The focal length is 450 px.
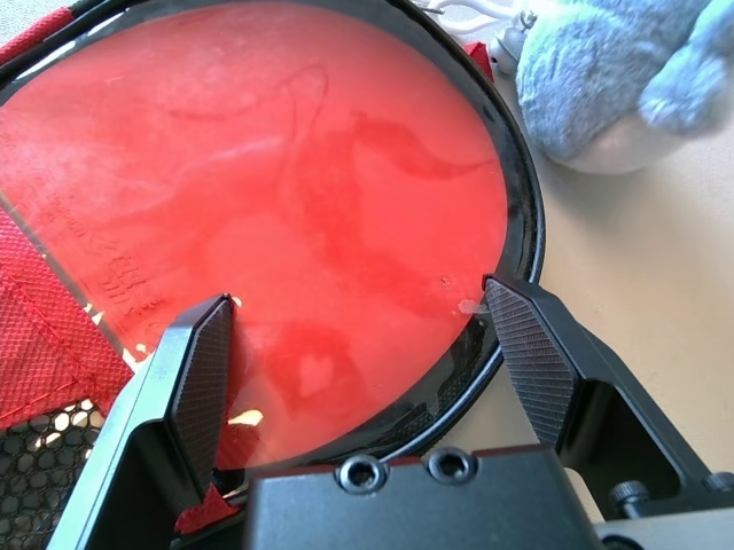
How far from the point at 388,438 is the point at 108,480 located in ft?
0.24

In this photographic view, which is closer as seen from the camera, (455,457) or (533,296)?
(455,457)

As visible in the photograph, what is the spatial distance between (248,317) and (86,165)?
0.218 feet

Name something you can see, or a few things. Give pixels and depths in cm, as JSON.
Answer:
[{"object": "ping-pong paddle", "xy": [287, 205], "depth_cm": 13.8}]

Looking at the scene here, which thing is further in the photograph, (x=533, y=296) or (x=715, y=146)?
(x=715, y=146)

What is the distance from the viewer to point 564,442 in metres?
0.09

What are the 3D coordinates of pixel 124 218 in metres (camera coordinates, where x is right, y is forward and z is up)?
(-0.067, 0.128, 0.016)

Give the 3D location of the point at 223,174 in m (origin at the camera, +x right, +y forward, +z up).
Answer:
(-0.042, 0.138, 0.031)

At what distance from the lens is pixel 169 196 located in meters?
0.13

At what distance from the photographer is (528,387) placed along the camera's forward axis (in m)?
0.10

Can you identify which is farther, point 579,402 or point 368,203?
point 368,203

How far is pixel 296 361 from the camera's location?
4.90 inches

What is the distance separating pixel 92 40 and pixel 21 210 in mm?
64

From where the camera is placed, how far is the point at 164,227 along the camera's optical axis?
0.13m

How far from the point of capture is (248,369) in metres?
0.12

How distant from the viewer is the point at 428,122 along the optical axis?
156 millimetres

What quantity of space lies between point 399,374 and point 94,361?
7.8 cm

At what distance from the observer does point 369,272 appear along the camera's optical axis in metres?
0.14
